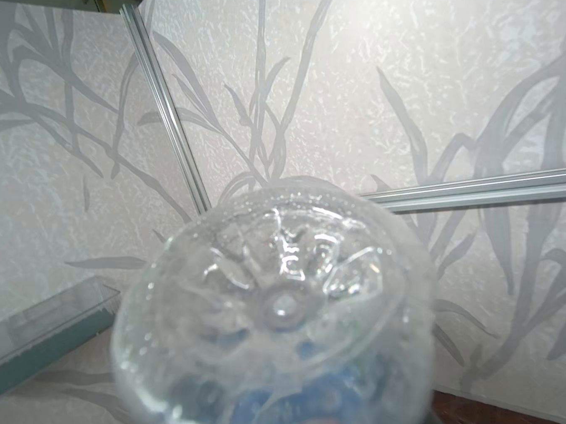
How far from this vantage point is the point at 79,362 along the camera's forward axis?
61.4 centimetres

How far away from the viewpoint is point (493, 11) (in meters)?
0.34

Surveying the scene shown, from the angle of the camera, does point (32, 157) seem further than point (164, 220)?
No

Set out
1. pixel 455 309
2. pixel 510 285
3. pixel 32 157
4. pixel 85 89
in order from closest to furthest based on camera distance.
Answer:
pixel 510 285 → pixel 455 309 → pixel 32 157 → pixel 85 89

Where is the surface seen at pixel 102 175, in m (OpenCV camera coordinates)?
(-0.415, -0.082, 0.663)

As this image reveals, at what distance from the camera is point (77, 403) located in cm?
60.7

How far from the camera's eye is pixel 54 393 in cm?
58.0

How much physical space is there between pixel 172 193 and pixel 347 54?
1.829ft

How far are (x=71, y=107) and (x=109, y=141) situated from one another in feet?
0.31

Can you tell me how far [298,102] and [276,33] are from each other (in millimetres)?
125

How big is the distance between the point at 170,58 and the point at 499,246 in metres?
0.80

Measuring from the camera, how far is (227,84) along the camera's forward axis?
63.6 centimetres

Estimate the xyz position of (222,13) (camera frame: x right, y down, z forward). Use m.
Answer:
(-0.125, -0.386, 0.573)

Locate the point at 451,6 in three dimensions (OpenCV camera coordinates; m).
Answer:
(0.228, -0.261, 0.362)

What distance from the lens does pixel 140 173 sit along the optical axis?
72.4 centimetres

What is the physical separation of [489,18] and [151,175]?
0.74m

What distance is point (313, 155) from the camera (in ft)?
1.89

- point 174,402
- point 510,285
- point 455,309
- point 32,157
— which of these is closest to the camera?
point 174,402

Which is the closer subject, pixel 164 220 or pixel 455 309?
pixel 455 309

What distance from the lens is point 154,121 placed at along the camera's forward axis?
0.76 m

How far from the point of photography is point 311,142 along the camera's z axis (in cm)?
56.9

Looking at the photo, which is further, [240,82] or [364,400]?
[240,82]

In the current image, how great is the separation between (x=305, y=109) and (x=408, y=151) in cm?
20.8
